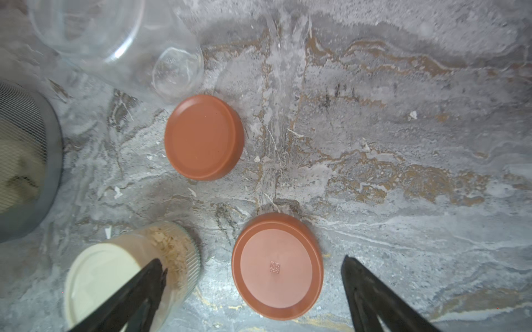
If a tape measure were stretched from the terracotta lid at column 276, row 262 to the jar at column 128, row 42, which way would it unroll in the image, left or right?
left
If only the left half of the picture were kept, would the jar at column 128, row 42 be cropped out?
no
